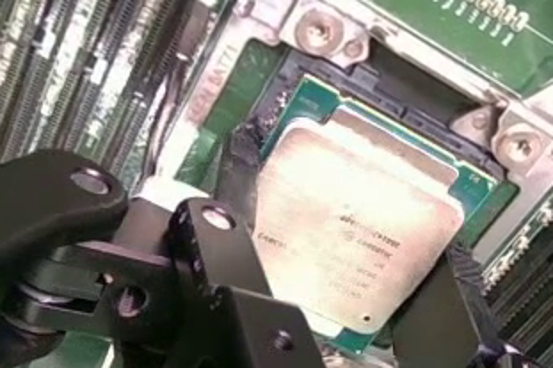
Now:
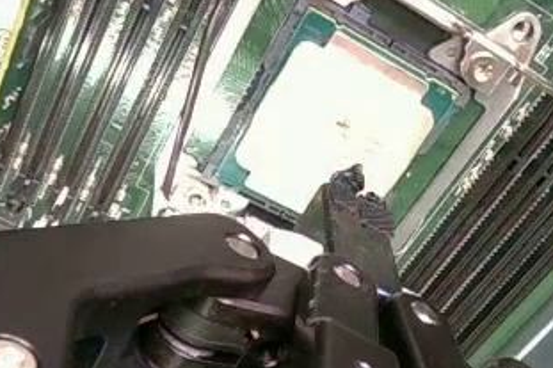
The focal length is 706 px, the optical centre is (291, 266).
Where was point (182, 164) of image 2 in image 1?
hidden
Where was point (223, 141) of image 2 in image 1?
hidden
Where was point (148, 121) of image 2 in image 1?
hidden
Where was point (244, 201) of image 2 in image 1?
hidden
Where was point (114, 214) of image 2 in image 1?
hidden
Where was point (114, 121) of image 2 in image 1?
hidden
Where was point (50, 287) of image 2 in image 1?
on the gripper
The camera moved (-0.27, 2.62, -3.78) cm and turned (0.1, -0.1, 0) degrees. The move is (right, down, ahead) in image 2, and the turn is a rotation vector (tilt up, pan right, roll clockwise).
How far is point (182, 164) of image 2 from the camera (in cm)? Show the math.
In image 1: hidden, so can't triangulate
Depth by eye ≈ 19.7 cm
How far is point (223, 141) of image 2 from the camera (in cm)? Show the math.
In image 1: hidden, so can't triangulate
Depth by eye ≈ 19.2 cm
